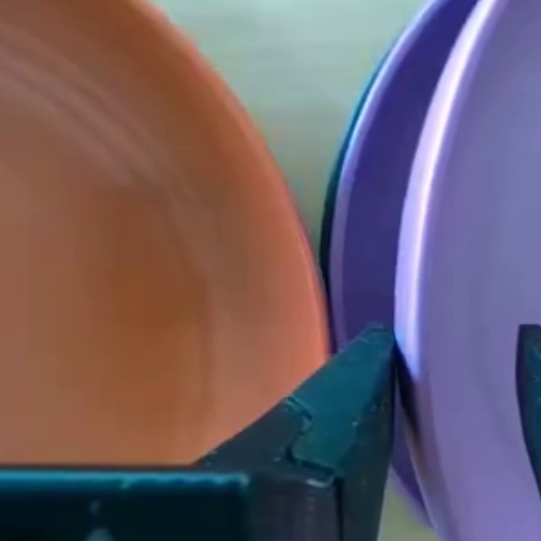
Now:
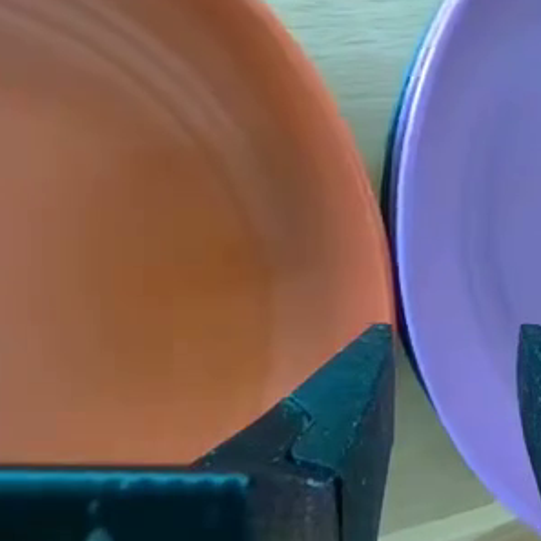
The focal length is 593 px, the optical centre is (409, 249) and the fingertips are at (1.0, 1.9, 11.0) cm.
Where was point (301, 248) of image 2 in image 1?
[240, 288]
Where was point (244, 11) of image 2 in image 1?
[183, 61]
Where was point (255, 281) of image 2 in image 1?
[196, 321]
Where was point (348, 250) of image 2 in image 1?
[284, 291]
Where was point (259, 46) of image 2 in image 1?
[198, 96]
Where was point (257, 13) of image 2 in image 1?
[194, 63]
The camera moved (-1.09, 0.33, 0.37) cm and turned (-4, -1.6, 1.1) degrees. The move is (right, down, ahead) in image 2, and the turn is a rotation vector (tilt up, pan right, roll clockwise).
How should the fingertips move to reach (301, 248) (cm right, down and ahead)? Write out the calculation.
In image 1: (240, 288)
Lens distortion: small
Without the rotation = (240, 288) rotated by (4, 1.6, -1.1) degrees = (259, 249)
Parallax in x = 259 - 301 = -42 px
Pixels from centre = 259 - 409 = -150 px
Depth = (focal length * move right - pixels from centre * move ahead) / parallax = (593 * (-1.09) - (-150) * 0.37) / (-42) = (-646.37 - (-55.5)) / (-42) = -590.87 / (-42) = 14.1 cm
Right of the camera = (x - centre x) * depth / focal length = (301 - 409) * 14.1 / 593 = -2.6 cm
Down from the camera = (y - centre y) * depth / focal length = (248 - 249) * 14.1 / 593 = 0.0 cm
Offset = (right, down, depth) - fingertips = (-2.6, 0.0, 14.1) - (1.0, 1.9, 11.0) = (-3.6, -1.9, 3.1) cm
Between the fingers? no
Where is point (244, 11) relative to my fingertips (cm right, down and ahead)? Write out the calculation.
In image 1: (183, 61)
Lens distortion: small
Without the rotation = (183, 61) rotated by (4, 1.6, -1.1) degrees = (192, 21)
Parallax in x = 192 - 244 = -52 px
Pixels from centre = 192 - 409 = -217 px
Depth = (focal length * move right - pixels from centre * move ahead) / parallax = (593 * (-1.09) - (-217) * 0.37) / (-52) = (-646.37 - (-80.29)) / (-52) = -566.08 / (-52) = 10.9 cm
Right of the camera = (x - centre x) * depth / focal length = (244 - 409) * 10.9 / 593 = -3.0 cm
Down from the camera = (y - centre y) * depth / focal length = (11 - 249) * 10.9 / 593 = -4.4 cm
Offset = (right, down, depth) - fingertips = (-3.0, -4.4, 10.9) - (1.0, 1.9, 11.0) = (-4.0, -6.3, -0.1) cm
Between the fingers? no
